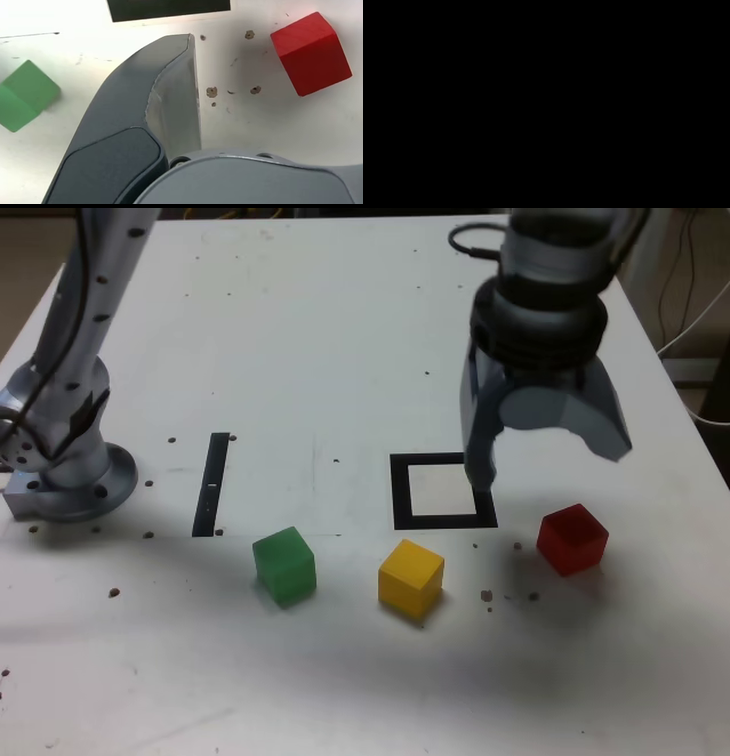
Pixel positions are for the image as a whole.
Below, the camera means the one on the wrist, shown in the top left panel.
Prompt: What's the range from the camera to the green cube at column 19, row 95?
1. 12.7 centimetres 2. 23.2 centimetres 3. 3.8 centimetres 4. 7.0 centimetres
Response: 2. 23.2 centimetres

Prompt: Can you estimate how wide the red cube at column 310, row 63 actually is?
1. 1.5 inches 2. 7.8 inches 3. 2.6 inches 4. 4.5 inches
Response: 1. 1.5 inches

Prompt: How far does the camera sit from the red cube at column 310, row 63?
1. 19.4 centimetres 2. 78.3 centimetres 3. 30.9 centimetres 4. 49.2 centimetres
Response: 1. 19.4 centimetres

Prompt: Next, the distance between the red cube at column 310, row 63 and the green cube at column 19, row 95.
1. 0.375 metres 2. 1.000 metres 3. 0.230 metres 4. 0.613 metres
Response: 3. 0.230 metres

